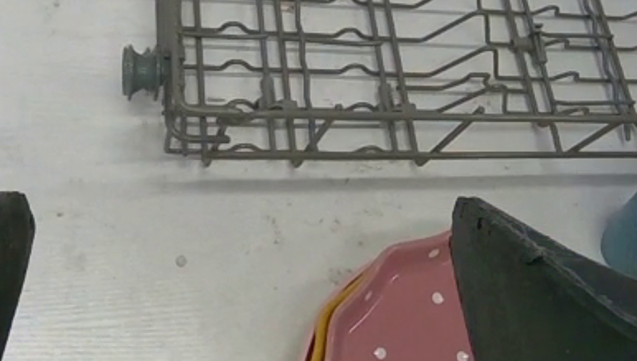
<question>The point at (221, 253) and the point at (457, 28): which is further from the camera?</question>
<answer>The point at (457, 28) is the more distant one.</answer>
<question>How far is the point at (586, 2) located from the point at (221, 253)? Measure in meters.</question>
<answer>About 0.367 meters, straight-line.</answer>
<question>Is the point at (586, 2) at less than 0.4 meters from the camera? Yes or no?</question>
<answer>no</answer>
<question>For the log: distance between the point at (38, 317) and the point at (147, 53)? Measure in meters.</question>
<answer>Roughly 0.177 meters.</answer>
